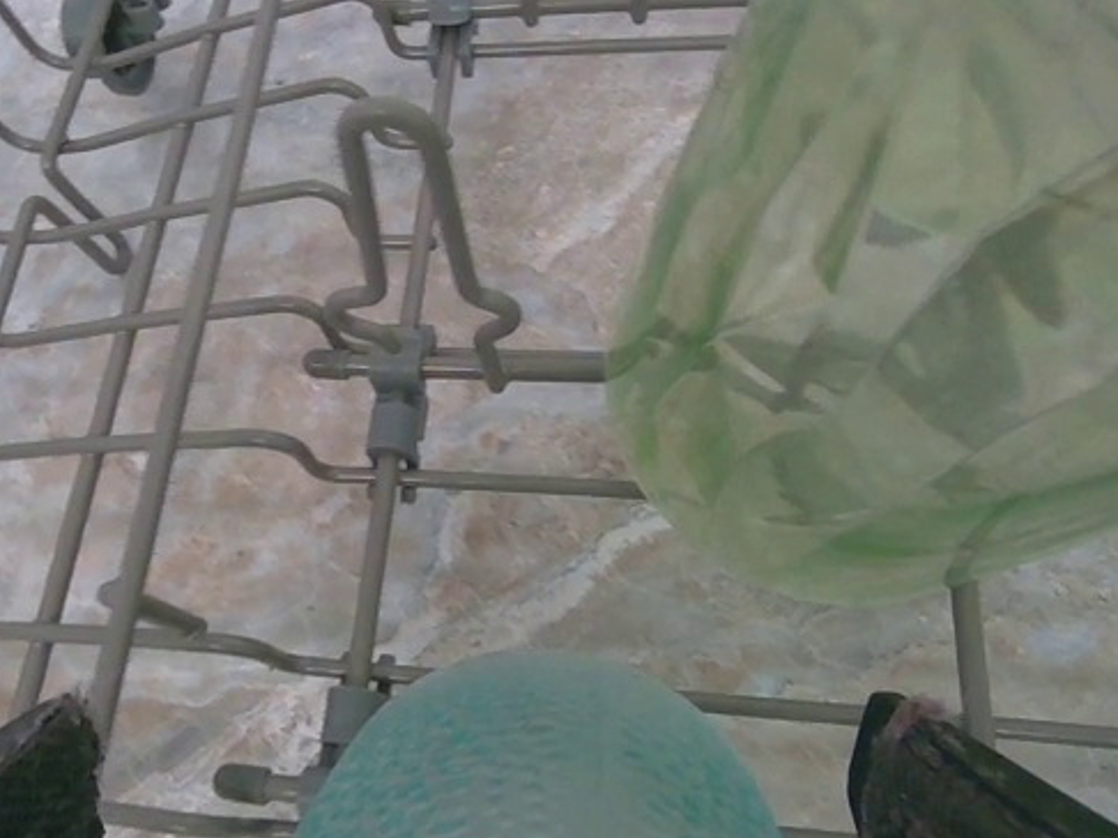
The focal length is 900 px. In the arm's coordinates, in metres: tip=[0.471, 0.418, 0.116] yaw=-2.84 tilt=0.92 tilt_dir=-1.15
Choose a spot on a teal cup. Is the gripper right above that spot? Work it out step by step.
Teal cup: at (525, 820)
Spot straight below the gripper: (472, 747)
Error right in the picture ≈ 0.008 m
Error up in the picture ≈ -0.008 m
Picture right, in the arm's axes = (cos(yaw), sin(yaw)) = (cos(-2.84), sin(-2.84)) = (-0.955, -0.297)
Picture up, in the arm's axes = (-sin(yaw), cos(yaw)) = (0.297, -0.955)
Move = error right × picture right + error up × picture up = 0.008 × (-0.955, -0.297) + (-0.008) × (0.297, -0.955) = (-0.010, 0.005) m
Goal = tip + move = (0.471, 0.418) + (-0.010, 0.005) = (0.461, 0.423) m
Distance to move = √((-0.010)² + 0.005²) = 0.011 m
Lined up (within 0.02 m)? 0.011 < 0.02, so yes
